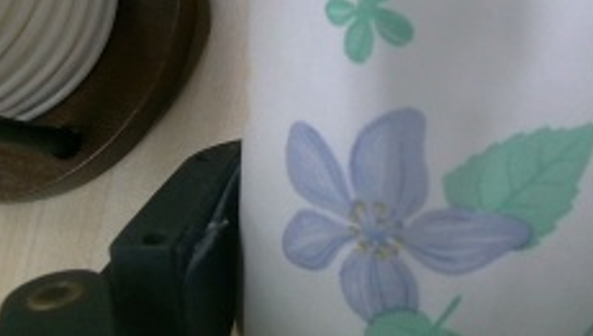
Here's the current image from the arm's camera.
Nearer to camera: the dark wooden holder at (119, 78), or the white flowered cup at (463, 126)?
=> the white flowered cup
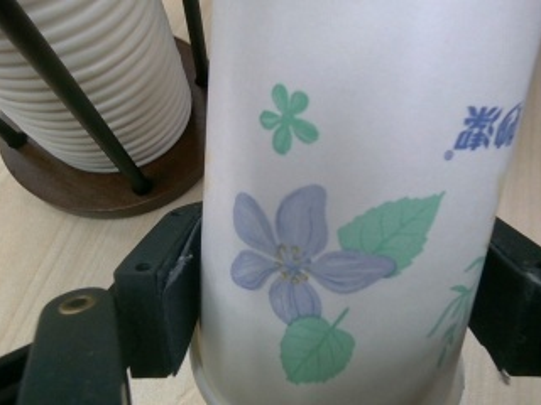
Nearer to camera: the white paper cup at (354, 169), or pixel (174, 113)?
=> the white paper cup at (354, 169)
